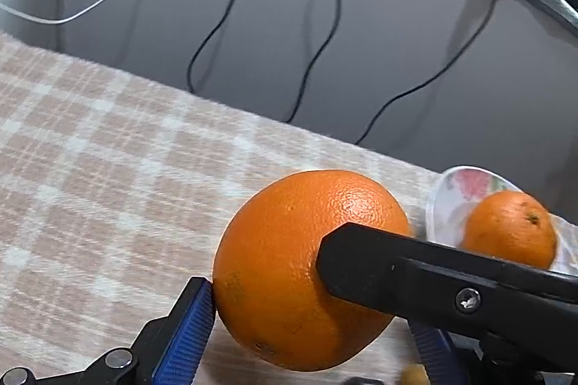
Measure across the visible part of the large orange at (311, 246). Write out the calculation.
Actual size ≈ 6.3 cm
Edge pixels: (285, 367), (328, 170)
Size in pixels = √((328 − 285)² + (367 − 170)²) = 202 px
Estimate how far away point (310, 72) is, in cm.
44.7
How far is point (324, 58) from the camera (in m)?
0.432
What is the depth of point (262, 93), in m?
0.469
